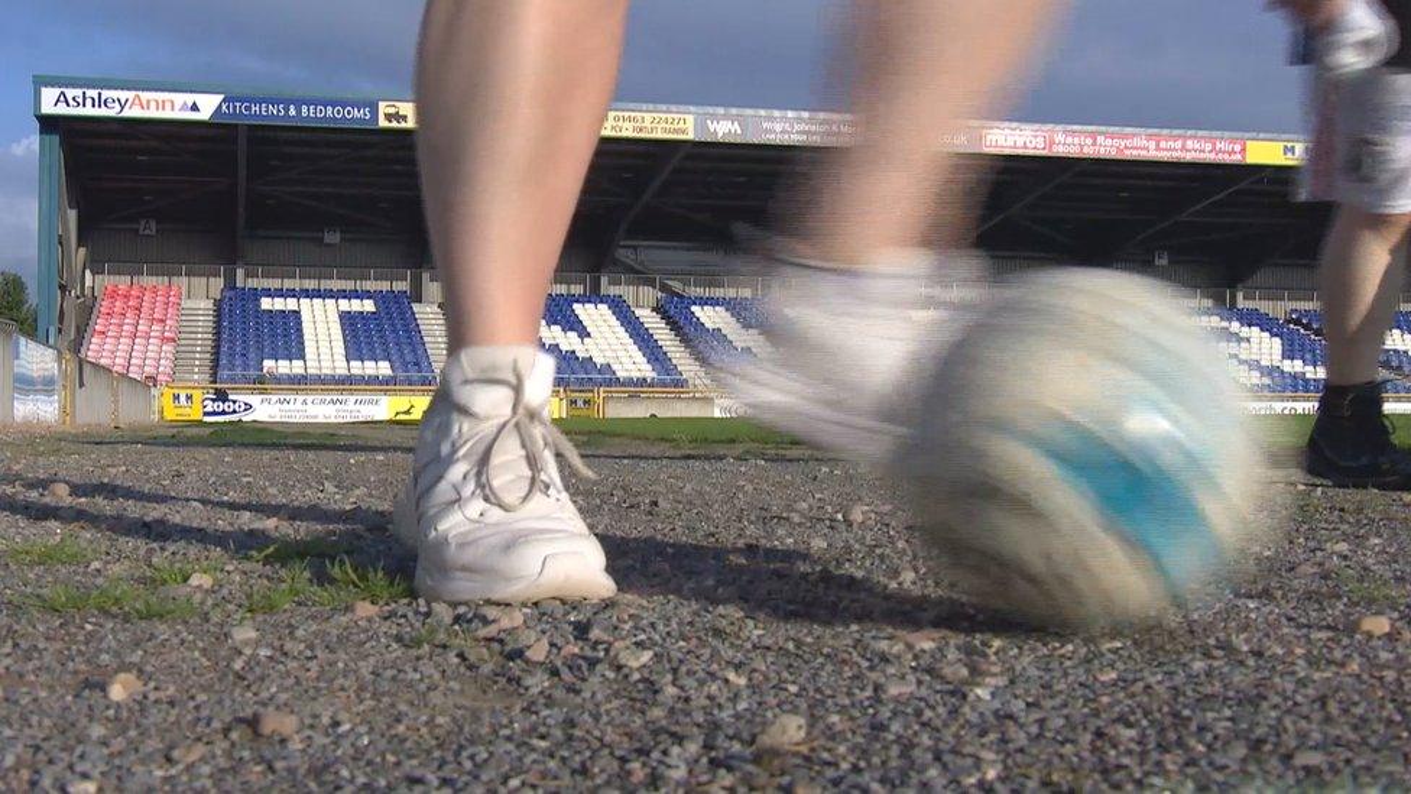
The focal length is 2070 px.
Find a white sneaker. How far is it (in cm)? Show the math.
Position in the image: (852, 349)
Edge pixels: (751, 415), (982, 262)
Size in pixels = √((982 − 751)² + (415 − 262)²) = 277 px
Real size ≈ 17.0 cm
Distance = focal length × real size ÷ size in pixels = 2070 × 17.0 ÷ 277 = 127.0 cm
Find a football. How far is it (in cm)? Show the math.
Position in the image: (1084, 454)
Edge pixels: (1030, 275), (1134, 622)
Size in pixels = √((1134 − 1030)² + (622 − 275)²) = 362 px
Real size ≈ 22.0 cm
Distance = focal length × real size ÷ size in pixels = 2070 × 22.0 ÷ 362 = 125.8 cm
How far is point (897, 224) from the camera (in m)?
1.267
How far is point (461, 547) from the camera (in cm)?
129.3
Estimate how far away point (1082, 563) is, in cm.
125.7
